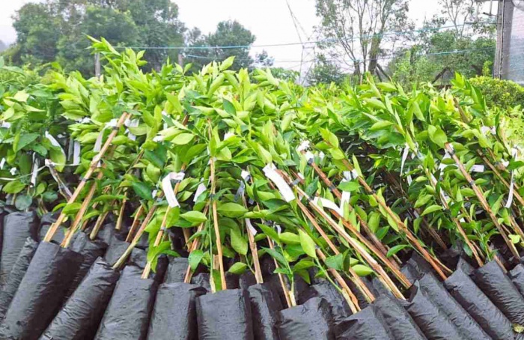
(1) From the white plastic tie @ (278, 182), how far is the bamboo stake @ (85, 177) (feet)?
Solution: 1.7
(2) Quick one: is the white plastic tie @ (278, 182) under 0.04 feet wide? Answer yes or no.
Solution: No.
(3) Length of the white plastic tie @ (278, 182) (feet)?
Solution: 0.3
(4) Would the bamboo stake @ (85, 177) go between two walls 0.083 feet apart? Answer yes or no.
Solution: Yes.
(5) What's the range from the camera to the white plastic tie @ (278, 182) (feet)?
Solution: 5.4
